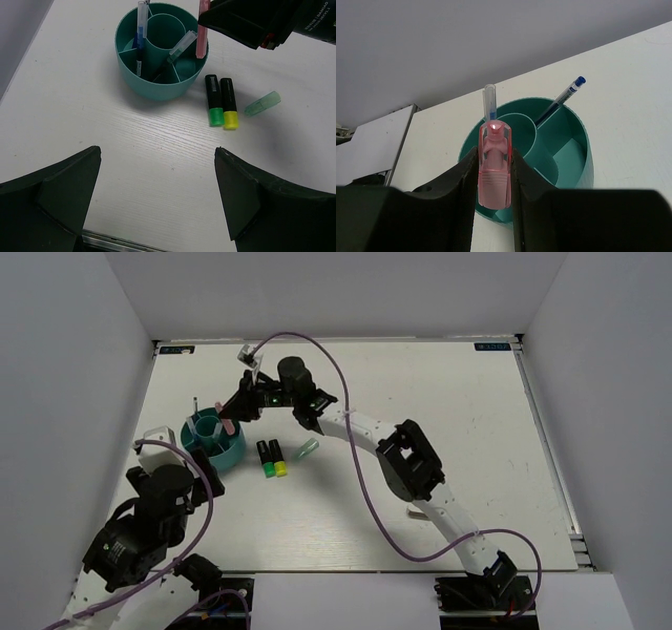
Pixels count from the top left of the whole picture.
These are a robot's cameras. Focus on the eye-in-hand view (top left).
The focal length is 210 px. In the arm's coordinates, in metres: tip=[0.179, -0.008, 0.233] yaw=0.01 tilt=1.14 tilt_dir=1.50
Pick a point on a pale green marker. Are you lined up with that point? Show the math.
Pale green marker: pixel (262, 103)
Where the gripper would land if it went straight down: (140, 168)
Gap right in the picture: about 0.238 m
Gap up in the picture: about 0.130 m
Picture right, in the arm's axes = (cos(yaw), sin(yaw)) = (cos(0.01), sin(0.01)) = (1.000, 0.010)
Picture up, in the arm's axes = (-sin(yaw), cos(yaw)) = (-0.010, 1.000)
Move = gap right * picture right + gap up * picture up = 0.238 * (1.000, 0.010) + 0.130 * (-0.010, 1.000) = (0.237, 0.132) m
Goal = tip + move = (0.179, -0.008) + (0.237, 0.132) = (0.416, 0.124) m
Length of the move = sqrt(0.237^2 + 0.132^2) = 0.271 m
Lined up (within 0.02 m)? 0.271 >= 0.02, so no
